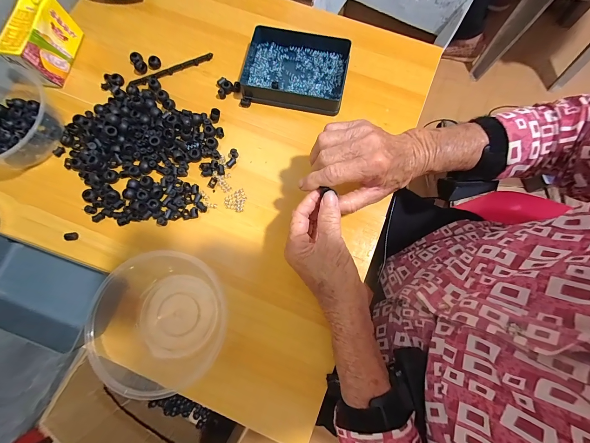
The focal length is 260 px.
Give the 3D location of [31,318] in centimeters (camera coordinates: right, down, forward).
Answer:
(-31.6, 11.6, 31.2)

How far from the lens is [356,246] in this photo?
34.5cm

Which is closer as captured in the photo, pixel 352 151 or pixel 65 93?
pixel 352 151

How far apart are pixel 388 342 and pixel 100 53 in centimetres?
61.2

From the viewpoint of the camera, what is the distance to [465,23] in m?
0.85

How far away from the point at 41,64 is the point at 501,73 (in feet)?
4.41

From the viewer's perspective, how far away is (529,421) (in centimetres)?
17.6

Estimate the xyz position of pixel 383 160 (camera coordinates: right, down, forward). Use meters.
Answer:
(0.084, -0.058, 0.247)

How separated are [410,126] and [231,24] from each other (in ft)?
1.09

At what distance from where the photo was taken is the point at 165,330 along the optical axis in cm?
31.8

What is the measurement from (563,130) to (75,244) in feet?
1.95

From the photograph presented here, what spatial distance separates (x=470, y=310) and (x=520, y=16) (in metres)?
1.03

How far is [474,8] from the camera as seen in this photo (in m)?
0.81

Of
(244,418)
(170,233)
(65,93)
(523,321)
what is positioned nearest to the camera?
(523,321)

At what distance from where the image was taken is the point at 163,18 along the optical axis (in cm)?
42.8

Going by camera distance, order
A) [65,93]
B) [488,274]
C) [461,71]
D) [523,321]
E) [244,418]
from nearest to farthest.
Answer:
1. [523,321]
2. [488,274]
3. [244,418]
4. [65,93]
5. [461,71]

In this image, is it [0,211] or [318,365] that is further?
[0,211]

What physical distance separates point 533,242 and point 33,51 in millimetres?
643

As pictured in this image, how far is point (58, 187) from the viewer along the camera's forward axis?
0.37 metres

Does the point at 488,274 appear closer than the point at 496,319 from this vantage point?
No

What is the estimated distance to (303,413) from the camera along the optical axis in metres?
0.30

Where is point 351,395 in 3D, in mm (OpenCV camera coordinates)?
(52, 158, 237)

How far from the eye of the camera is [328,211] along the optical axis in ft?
0.86
